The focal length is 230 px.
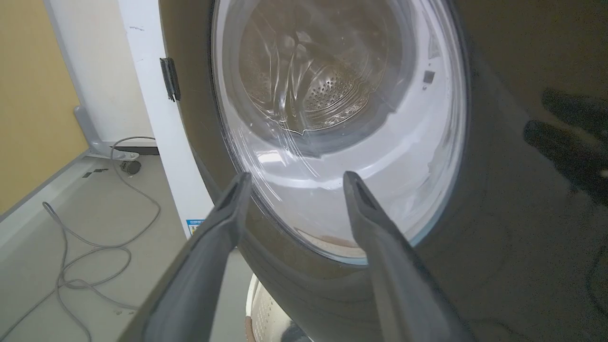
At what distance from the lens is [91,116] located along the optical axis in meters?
0.898

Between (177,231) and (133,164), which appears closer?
(177,231)

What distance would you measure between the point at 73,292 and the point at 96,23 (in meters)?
0.801

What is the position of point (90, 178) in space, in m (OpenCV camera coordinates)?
(-0.825, 0.052, 0.884)

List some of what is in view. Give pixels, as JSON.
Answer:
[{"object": "washing machine door", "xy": [523, 199]}]

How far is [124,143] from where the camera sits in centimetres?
97.2

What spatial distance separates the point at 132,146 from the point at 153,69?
0.798 m

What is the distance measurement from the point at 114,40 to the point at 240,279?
870mm

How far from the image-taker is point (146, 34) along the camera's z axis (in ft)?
1.082

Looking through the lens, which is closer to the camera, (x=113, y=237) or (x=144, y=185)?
(x=113, y=237)

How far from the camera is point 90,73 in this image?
0.806 meters

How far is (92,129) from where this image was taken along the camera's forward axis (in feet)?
2.915

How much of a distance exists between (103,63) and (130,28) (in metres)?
0.671

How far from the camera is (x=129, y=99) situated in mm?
876

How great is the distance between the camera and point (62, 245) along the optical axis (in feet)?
2.060

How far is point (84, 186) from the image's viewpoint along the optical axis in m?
0.845

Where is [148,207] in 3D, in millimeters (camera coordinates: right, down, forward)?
(-507, 142, 765)
